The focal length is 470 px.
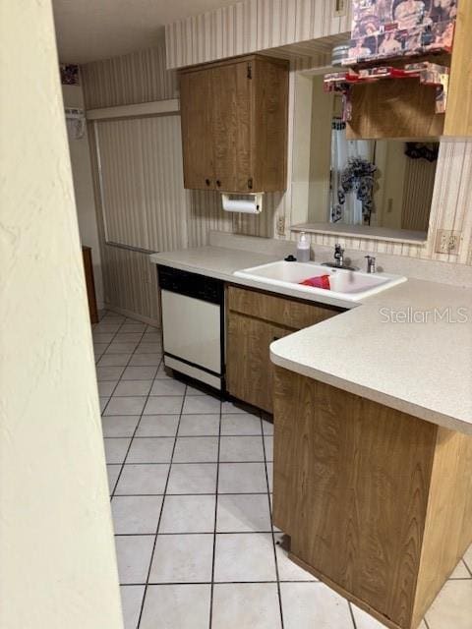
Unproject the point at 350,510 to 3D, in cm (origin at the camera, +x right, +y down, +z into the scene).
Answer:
(38, 65, 158)

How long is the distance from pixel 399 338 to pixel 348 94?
102cm

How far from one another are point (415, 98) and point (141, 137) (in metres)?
2.73

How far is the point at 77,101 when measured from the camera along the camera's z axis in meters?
4.32

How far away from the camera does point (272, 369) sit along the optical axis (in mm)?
2641

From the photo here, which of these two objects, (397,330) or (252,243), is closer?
(397,330)

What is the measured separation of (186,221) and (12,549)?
135 inches

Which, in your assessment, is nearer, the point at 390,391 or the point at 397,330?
the point at 390,391

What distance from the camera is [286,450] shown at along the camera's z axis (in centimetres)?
173

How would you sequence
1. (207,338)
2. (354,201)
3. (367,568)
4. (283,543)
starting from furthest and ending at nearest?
(354,201)
(207,338)
(283,543)
(367,568)

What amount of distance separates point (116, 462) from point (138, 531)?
21.2 inches

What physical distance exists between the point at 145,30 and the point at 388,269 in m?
2.20

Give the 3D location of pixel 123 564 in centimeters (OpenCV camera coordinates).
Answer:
(-44, 98, 185)

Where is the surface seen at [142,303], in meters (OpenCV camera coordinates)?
(-0.90, -0.11, 4.54)

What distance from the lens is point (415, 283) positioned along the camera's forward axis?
96.1 inches

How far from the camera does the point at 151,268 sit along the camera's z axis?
14.0ft

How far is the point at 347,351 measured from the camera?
156 centimetres

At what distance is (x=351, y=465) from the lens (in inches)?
60.7

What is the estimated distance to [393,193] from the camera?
155 inches

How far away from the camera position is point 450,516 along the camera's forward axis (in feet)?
5.18

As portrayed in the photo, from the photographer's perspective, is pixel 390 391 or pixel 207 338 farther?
pixel 207 338

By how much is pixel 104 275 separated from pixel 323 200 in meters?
2.59

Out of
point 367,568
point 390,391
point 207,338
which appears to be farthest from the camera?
point 207,338
